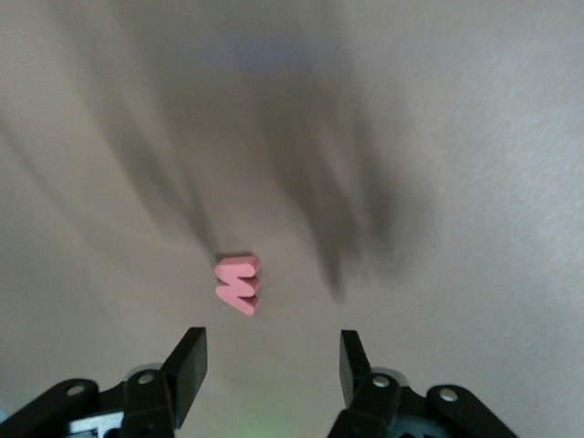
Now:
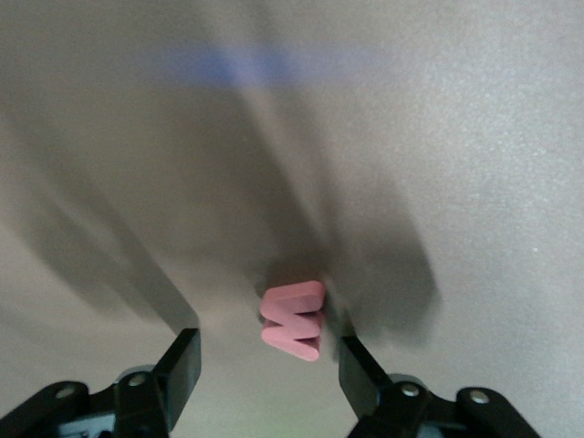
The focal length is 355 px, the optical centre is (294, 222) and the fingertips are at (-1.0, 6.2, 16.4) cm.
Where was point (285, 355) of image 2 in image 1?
[230, 307]
